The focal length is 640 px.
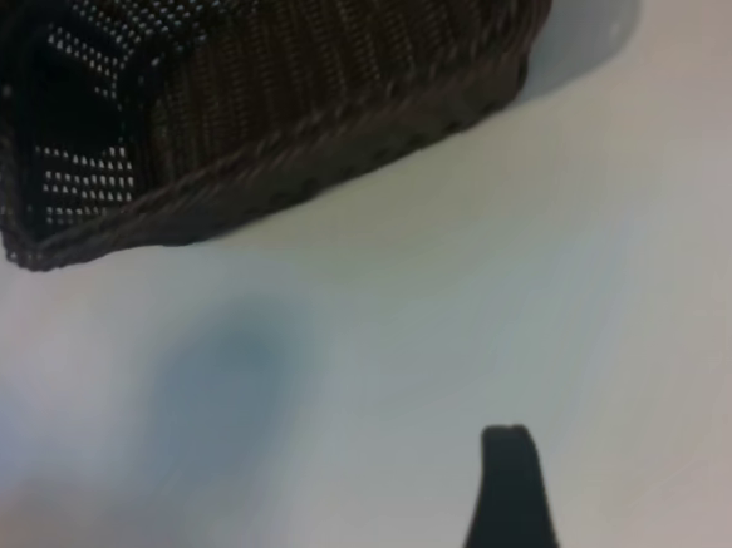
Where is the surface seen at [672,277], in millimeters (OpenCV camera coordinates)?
(153, 2, 319)

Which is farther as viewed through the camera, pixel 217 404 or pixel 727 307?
pixel 217 404

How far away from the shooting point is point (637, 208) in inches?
13.34

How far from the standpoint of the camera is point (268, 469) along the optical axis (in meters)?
0.39

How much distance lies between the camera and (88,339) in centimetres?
50.0

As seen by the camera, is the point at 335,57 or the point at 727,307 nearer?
the point at 727,307

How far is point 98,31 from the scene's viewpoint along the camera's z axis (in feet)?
1.66

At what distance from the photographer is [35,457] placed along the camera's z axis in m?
0.48

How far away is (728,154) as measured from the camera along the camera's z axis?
1.072 ft

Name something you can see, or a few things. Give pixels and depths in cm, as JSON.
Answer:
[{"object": "table", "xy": [481, 300], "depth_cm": 36.2}, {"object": "basket", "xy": [280, 85], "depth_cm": 47.5}]

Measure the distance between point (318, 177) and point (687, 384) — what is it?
0.24 metres

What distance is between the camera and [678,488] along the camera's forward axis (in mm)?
288

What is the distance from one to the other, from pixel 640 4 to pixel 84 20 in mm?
395

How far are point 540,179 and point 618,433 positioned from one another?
0.15m

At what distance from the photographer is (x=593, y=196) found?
352mm

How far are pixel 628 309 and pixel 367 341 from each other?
148mm

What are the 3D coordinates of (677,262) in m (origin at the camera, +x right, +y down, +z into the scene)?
(0.156, -0.006, 0.321)
